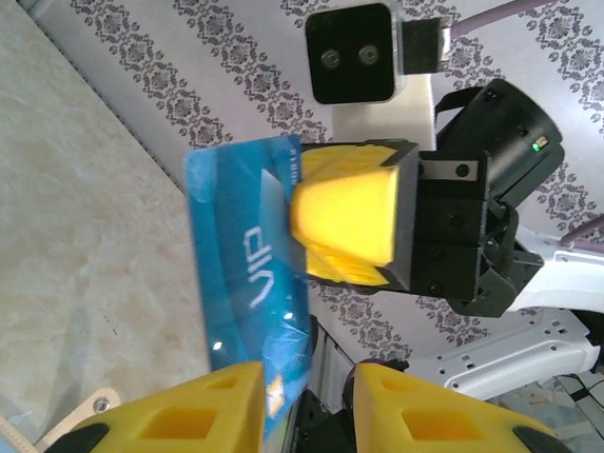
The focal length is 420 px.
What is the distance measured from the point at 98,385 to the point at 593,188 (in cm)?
74.6

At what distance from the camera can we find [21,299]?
0.314m

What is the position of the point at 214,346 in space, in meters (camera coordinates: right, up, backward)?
(-0.021, -0.029, -0.099)

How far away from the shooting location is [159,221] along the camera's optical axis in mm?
553

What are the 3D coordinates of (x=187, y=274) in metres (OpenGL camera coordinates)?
(-0.145, -0.061, -0.525)

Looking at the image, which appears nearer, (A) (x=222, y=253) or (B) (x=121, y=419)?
(B) (x=121, y=419)

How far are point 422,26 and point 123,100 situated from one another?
0.670m

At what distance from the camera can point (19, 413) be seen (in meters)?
0.261

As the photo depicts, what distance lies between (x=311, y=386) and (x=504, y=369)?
0.280 m

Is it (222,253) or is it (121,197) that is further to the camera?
(121,197)

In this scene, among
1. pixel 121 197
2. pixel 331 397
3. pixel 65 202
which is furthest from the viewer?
pixel 331 397

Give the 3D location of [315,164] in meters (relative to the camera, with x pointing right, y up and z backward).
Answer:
(0.005, 0.022, -0.149)

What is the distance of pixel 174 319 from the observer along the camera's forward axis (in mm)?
446

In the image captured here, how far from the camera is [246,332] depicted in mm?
105

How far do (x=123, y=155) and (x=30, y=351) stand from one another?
0.361 m

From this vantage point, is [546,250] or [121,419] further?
[546,250]

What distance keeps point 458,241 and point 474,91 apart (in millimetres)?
142

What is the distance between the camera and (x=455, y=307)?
0.294m

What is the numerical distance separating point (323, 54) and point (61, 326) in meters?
0.290

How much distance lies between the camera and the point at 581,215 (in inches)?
26.69

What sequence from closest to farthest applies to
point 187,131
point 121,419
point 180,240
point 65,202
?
point 121,419
point 65,202
point 180,240
point 187,131

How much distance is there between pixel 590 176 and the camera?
0.661m

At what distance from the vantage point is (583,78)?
2.056 ft
